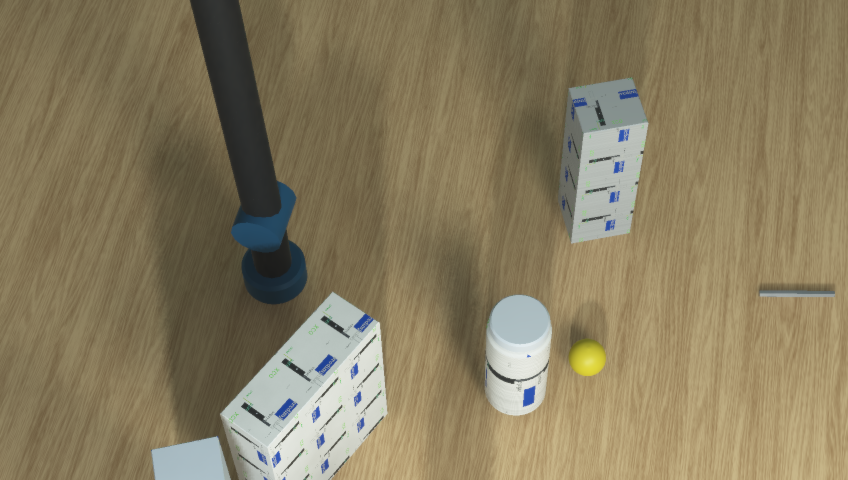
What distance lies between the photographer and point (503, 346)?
1.491 m

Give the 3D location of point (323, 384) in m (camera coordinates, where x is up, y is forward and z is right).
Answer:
(-0.134, 1.413, -0.093)

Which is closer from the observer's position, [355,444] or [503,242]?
[355,444]

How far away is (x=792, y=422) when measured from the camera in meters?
1.595

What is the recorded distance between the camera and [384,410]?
62.81 inches

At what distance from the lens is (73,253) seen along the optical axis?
68.00 inches

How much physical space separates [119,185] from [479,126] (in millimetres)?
428

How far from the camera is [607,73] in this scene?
1.856 meters

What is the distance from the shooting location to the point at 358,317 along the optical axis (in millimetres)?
1451

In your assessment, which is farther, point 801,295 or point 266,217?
point 801,295

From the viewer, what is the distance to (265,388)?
1.411 metres

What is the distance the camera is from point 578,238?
1715mm

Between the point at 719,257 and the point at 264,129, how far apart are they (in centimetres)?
55.4

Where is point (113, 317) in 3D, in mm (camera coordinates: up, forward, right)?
(-85, 1680, -342)

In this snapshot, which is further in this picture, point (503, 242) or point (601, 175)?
point (503, 242)

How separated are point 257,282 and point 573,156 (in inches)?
14.48

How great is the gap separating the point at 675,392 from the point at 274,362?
45.1cm
